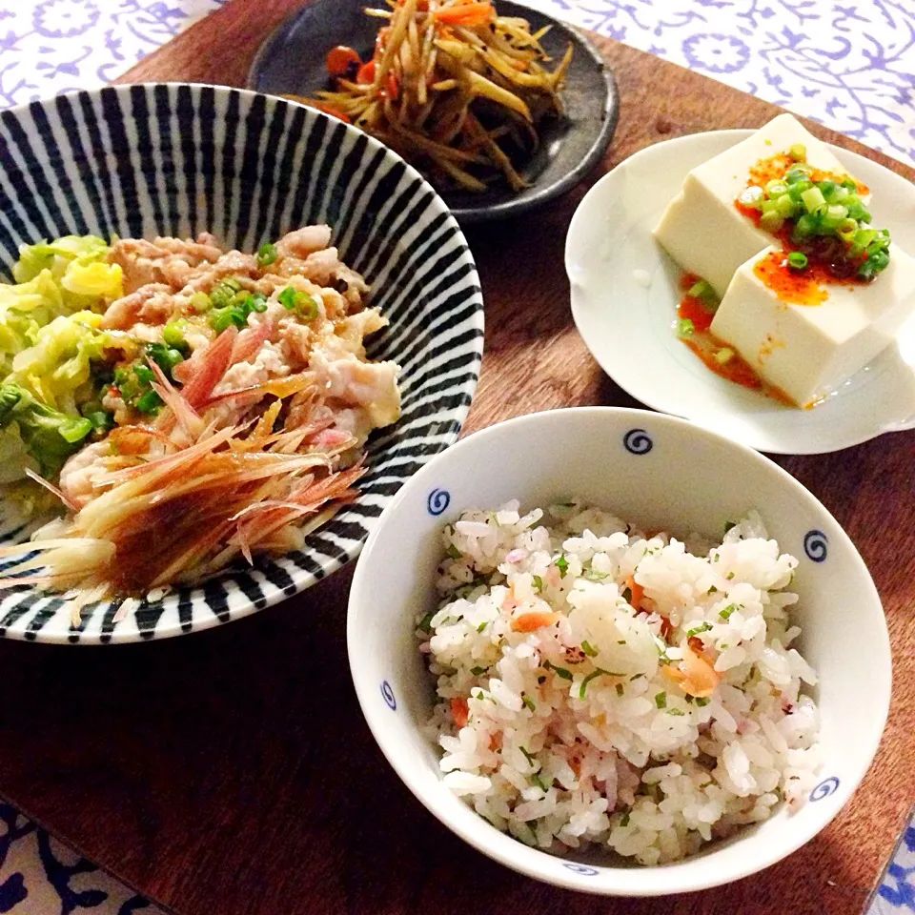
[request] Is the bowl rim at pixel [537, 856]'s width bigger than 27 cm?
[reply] no
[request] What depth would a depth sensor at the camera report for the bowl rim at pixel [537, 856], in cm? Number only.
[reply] 28.8
